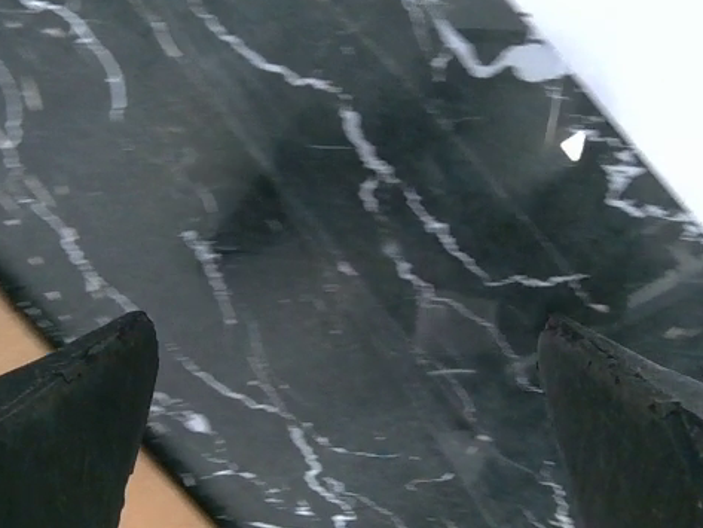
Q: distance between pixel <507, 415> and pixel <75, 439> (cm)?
Roughly 10.4 cm.
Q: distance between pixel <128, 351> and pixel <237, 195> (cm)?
Roughly 4.3 cm.
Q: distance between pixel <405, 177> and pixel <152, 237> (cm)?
Roughly 6.4 cm.
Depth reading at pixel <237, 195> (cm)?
Looks like 14.9 cm.
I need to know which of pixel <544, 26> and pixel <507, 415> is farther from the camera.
The more distant is pixel <507, 415>.
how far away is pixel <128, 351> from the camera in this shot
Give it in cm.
I'd estimate 13.1 cm.
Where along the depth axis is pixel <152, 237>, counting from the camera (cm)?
The depth is 15.8 cm.
